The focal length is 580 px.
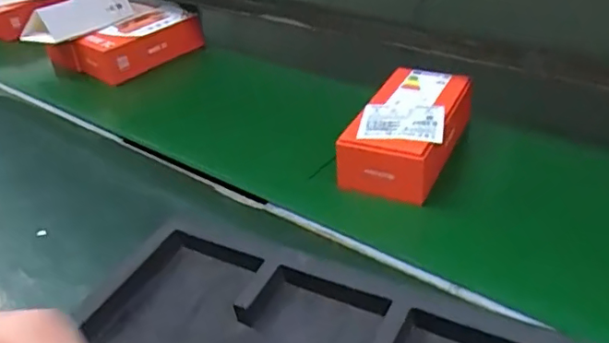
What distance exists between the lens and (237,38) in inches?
43.65

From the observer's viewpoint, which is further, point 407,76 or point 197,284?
point 407,76

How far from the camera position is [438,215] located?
27.73 inches

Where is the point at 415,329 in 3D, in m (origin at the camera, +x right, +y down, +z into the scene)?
(0.081, 0.115, 0.421)

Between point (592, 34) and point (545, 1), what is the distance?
0.166m

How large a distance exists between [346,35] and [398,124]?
1.856 feet

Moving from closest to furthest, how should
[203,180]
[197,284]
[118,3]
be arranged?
1. [197,284]
2. [203,180]
3. [118,3]

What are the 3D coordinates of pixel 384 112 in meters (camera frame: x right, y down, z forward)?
(0.084, -0.063, 0.610)

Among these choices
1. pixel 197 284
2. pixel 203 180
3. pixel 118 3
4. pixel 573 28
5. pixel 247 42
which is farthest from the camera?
pixel 573 28

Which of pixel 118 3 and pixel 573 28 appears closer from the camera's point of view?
pixel 118 3

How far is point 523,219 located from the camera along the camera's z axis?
0.686 meters

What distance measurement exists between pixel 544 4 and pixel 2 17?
1101 mm

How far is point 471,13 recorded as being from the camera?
1242 millimetres

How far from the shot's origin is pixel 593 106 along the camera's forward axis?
680 mm

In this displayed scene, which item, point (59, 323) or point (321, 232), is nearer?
point (59, 323)

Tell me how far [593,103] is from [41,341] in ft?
2.254

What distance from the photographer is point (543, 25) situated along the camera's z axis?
4.218 ft

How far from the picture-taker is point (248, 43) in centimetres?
111.5

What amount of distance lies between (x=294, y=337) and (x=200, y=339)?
0.248 feet

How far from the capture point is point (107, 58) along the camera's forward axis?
33.92 inches

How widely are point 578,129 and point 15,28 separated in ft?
3.225

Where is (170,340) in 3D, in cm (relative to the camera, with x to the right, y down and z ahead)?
(-10.7, 13.5, 46.1)

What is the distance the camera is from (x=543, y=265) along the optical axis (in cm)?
67.8
